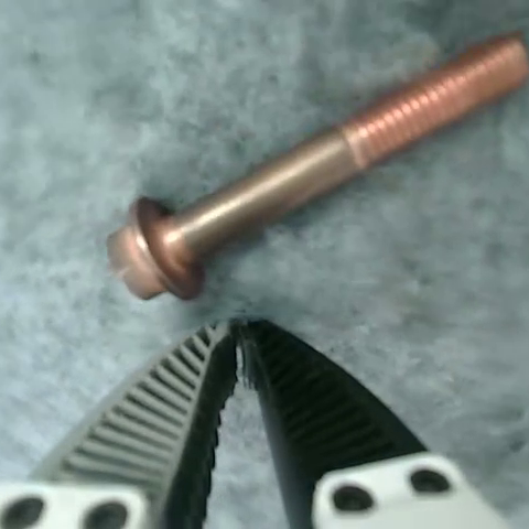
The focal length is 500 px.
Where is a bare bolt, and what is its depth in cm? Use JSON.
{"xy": [311, 182], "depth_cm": 9.6}
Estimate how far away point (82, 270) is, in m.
0.11
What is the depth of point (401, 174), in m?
0.10
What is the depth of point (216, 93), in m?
0.09
